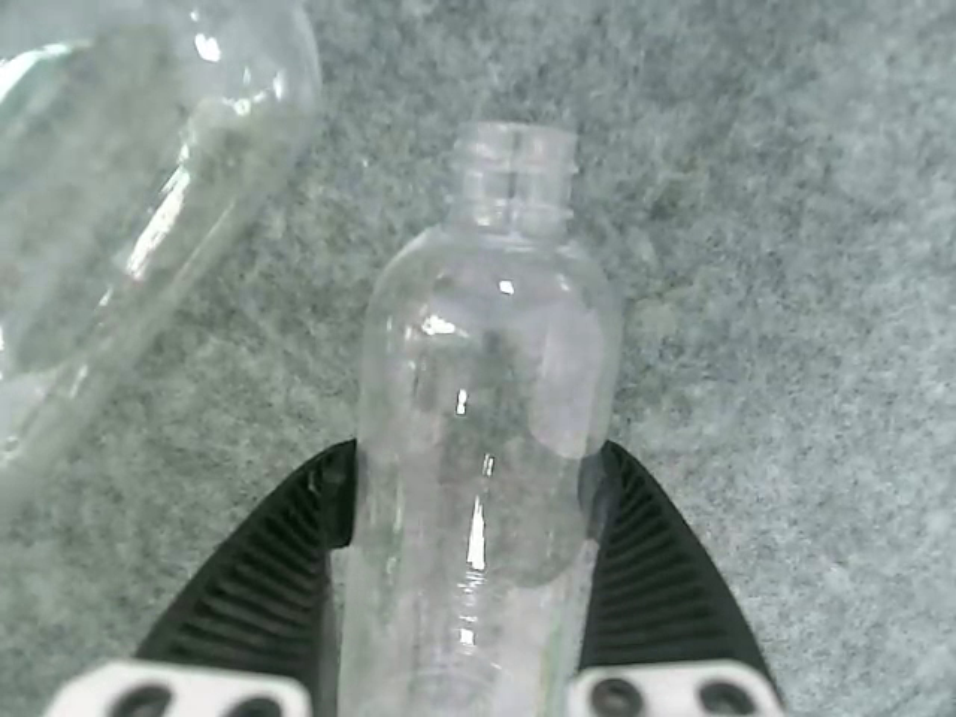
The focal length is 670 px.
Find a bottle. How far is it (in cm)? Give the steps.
Location: (493, 347)
Edge pixels: (361, 415), (605, 433)
Size in pixels = √((605 − 361)² + (433 − 415)²) = 245 px
Physical size ≈ 4.6 cm
Distance from the camera = focal length × physical size ÷ size in pixels = 670 × 4.6 ÷ 245 = 12.6 cm
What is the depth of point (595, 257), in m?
0.123
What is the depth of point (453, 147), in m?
0.117
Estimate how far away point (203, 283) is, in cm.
11.6
